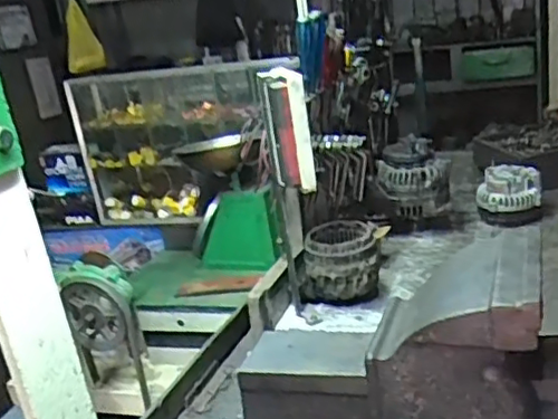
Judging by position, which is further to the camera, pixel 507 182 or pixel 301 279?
pixel 507 182

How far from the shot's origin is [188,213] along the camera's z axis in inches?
74.94

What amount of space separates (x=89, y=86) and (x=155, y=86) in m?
0.180

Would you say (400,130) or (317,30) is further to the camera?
(400,130)

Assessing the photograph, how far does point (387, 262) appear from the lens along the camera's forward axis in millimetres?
1412

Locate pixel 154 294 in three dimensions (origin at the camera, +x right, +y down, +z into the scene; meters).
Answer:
(-0.282, 0.195, 1.586)

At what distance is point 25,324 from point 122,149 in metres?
1.018

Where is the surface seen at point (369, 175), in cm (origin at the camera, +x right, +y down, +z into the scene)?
(19.2, -7.0, 143.3)

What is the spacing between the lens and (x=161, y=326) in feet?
5.210

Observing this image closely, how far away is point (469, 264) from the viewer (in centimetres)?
75.9

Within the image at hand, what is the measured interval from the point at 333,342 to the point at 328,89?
2.144 ft

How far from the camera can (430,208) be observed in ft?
4.842

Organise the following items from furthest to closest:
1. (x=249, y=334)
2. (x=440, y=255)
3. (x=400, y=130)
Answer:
1. (x=400, y=130)
2. (x=440, y=255)
3. (x=249, y=334)

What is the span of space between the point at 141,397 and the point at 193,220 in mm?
721

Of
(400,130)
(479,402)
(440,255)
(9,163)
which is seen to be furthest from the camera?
(400,130)

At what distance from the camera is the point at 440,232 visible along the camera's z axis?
1.513m

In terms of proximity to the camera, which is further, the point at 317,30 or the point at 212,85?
the point at 212,85

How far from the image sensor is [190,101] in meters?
1.961

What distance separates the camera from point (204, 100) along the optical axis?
6.288ft

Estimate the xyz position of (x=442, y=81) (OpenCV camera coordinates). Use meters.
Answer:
(0.663, -0.519, 2.759)

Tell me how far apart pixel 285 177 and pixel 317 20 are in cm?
29.5

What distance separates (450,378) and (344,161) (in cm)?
64.4

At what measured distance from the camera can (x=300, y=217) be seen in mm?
1321
